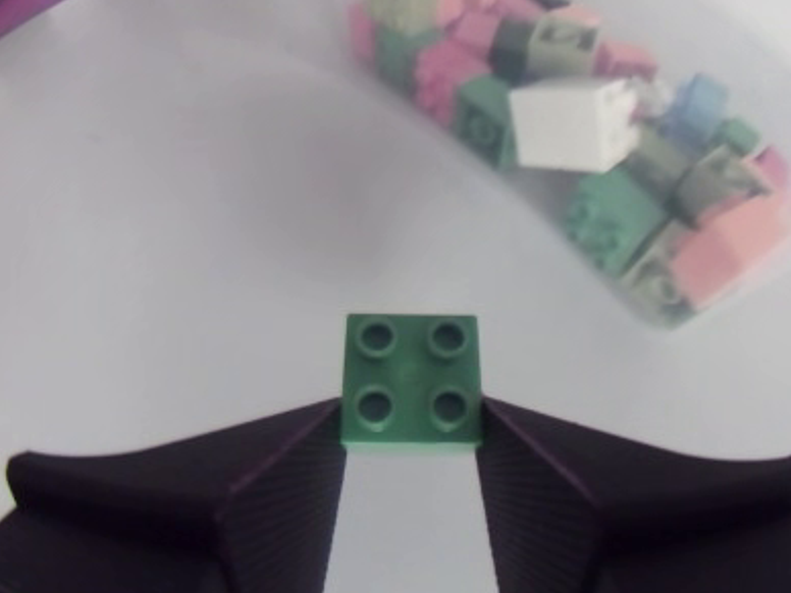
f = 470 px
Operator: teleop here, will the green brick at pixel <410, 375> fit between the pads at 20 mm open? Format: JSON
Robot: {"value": false}
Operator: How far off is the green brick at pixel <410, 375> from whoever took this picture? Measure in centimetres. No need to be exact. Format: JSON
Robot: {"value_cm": 10}
